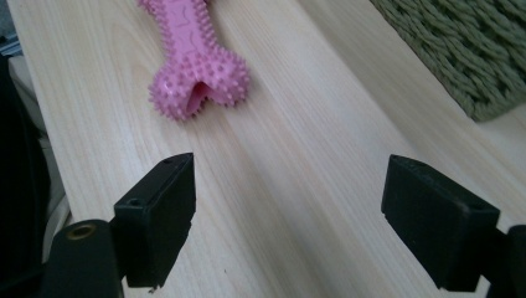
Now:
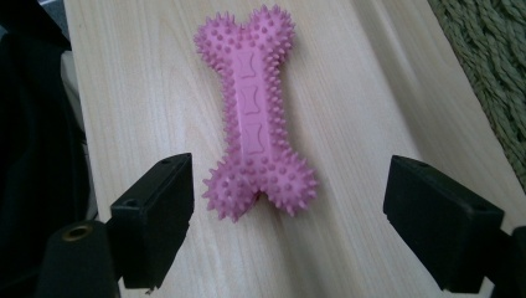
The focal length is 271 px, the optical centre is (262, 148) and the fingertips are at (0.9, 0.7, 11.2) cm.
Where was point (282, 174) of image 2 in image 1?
[214, 61]
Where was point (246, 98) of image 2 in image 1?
[177, 15]
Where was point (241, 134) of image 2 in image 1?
[175, 41]
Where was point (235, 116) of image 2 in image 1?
[168, 30]
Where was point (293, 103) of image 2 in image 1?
[223, 31]
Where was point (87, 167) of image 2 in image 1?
[46, 159]
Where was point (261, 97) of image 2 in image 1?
[189, 12]
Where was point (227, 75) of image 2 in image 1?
[160, 10]
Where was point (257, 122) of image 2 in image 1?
[188, 30]
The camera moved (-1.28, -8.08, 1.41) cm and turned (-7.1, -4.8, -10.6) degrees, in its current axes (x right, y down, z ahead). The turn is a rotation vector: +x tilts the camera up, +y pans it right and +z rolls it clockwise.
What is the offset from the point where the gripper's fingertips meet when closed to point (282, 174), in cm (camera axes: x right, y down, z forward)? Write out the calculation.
Match in image 1: (214, 61)
Lens distortion: small
Without the rotation = (214, 61) rotated by (7.1, 4.8, 10.6) degrees = (256, 18)
Disparity in y = 18 - 174 = -156 px
Pixels from centre = 18 - 148 = -130 px
Depth = (focal length * move down - pixels from centre * move ahead) / disparity = (271 * (-8.08) - (-130) * 1.41) / (-156) = (-2189.68 - (-183.3)) / (-156) = -2006.38 / (-156) = 12.9 cm
Right of the camera = (x - centre x) * depth / focal length = (282 - 262) * 12.9 / 271 = 1.0 cm
Down from the camera = (y - centre y) * depth / focal length = (174 - 148) * 12.9 / 271 = 1.2 cm
Offset = (right, down, depth) - fingertips = (1.0, 1.2, 12.9) - (0.9, 0.7, 11.2) = (0.1, 0.5, 1.7) cm
Would the fingertips close on that exact spot? maybe
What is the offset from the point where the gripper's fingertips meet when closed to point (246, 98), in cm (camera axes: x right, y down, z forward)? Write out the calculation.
Match in image 1: (177, 15)
Lens distortion: small
Without the rotation = (177, 15) rotated by (7.1, 4.8, 10.6) degrees = (226, -39)
Disparity in y = -39 - 98 = -137 px
Pixels from centre = -39 - 148 = -187 px
Depth = (focal length * move down - pixels from centre * move ahead) / disparity = (271 * (-8.08) - (-187) * 1.41) / (-137) = (-2189.68 - (-263.67)) / (-137) = -1926.01 / (-137) = 14.1 cm
Right of the camera = (x - centre x) * depth / focal length = (246 - 262) * 14.1 / 271 = -0.8 cm
Down from the camera = (y - centre y) * depth / focal length = (98 - 148) * 14.1 / 271 = -2.6 cm
Offset = (right, down, depth) - fingertips = (-0.8, -2.6, 14.1) - (0.9, 0.7, 11.2) = (-1.7, -3.3, 2.9) cm
Would the fingertips close on that exact spot? no
